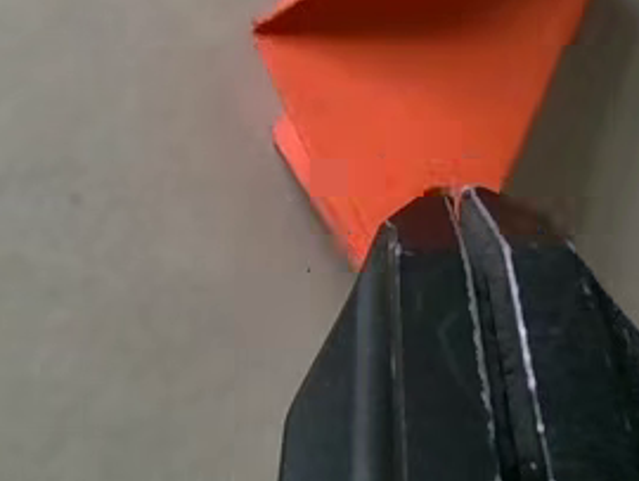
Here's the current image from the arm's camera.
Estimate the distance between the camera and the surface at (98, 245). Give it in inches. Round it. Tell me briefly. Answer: Estimated at 6 in.
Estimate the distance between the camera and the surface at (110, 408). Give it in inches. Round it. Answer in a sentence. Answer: The depth is 5 in.
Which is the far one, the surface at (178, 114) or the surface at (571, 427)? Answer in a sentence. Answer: The more distant is the surface at (178, 114).
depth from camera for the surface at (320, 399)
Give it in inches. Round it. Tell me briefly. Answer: Estimated at 3 in.
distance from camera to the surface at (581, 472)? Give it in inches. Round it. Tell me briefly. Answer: 2 in.
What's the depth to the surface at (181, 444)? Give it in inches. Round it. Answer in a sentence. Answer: That's 5 in.
